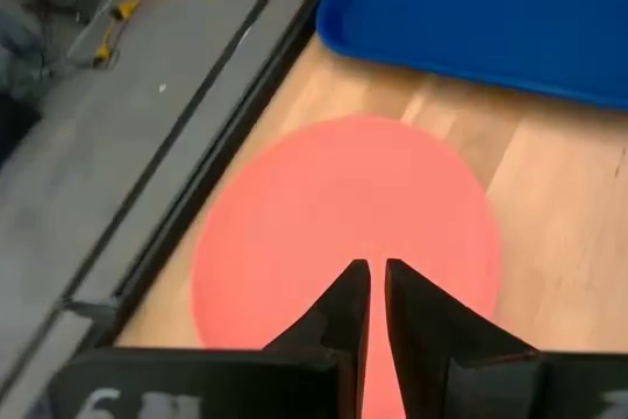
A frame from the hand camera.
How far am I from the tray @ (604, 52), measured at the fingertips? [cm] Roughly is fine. 33 cm.
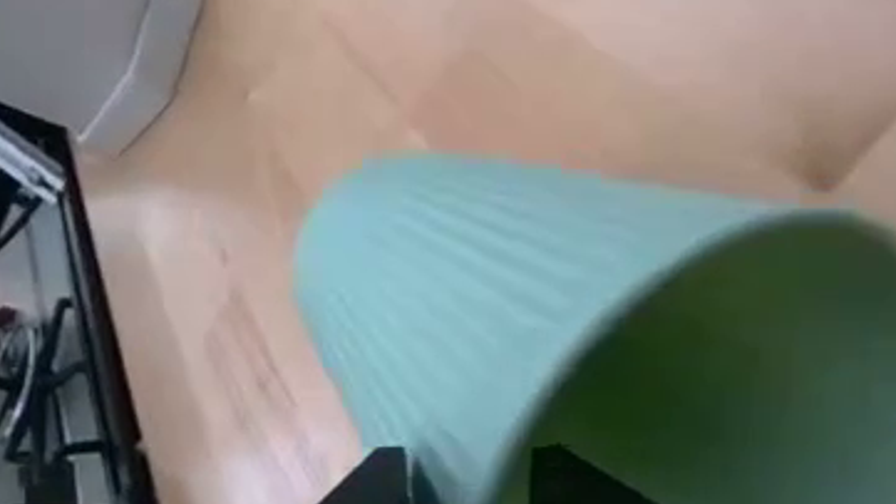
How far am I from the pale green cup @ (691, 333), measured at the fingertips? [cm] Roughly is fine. 5 cm.
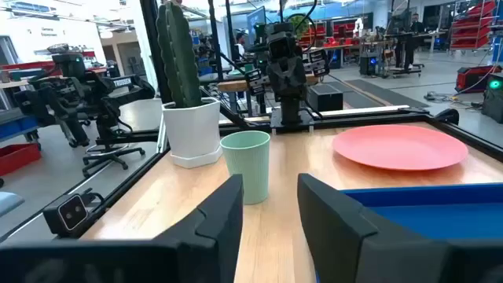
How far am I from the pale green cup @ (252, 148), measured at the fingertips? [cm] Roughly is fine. 27 cm.
